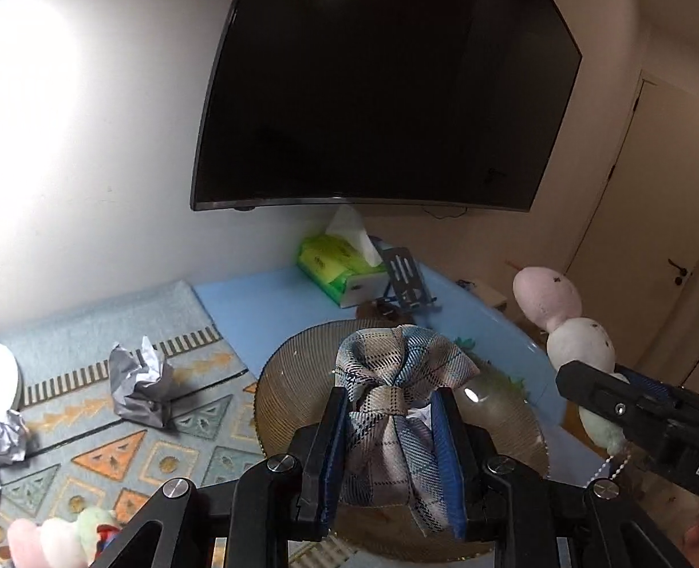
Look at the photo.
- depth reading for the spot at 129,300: 15.8 inches
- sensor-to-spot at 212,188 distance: 12.6 inches
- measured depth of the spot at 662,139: 52.6 inches
